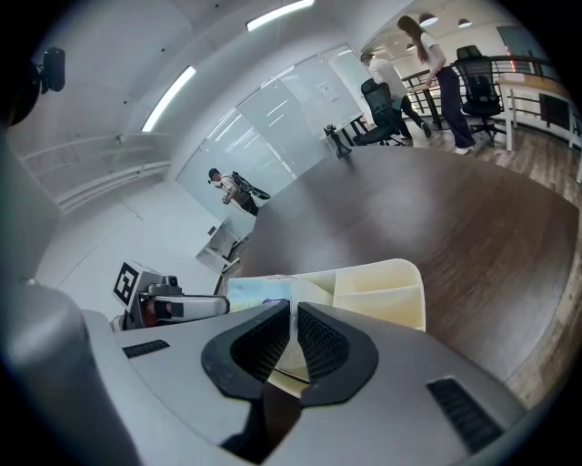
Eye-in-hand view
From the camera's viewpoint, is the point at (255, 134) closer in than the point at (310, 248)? No
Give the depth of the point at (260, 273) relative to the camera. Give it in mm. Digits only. 428
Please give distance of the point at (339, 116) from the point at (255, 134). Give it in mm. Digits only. 2637
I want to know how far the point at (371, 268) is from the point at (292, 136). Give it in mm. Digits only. 3245
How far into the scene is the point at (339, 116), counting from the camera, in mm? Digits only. 552
